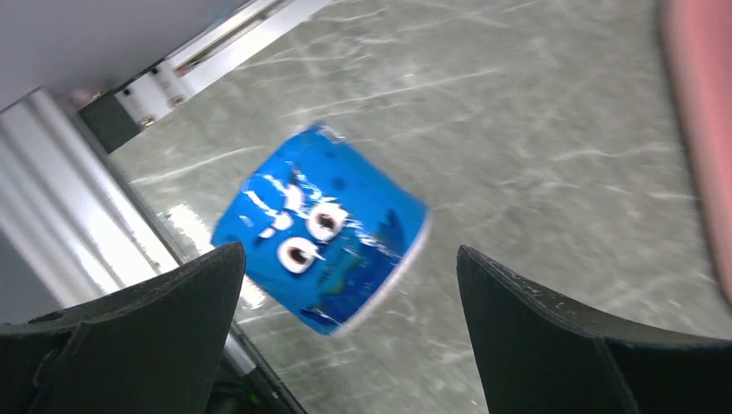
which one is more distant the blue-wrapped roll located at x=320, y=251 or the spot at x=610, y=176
the spot at x=610, y=176

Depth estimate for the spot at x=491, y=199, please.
12.9 inches

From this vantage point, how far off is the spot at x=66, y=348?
2.4 inches

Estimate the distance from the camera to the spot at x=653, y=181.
13.5 inches

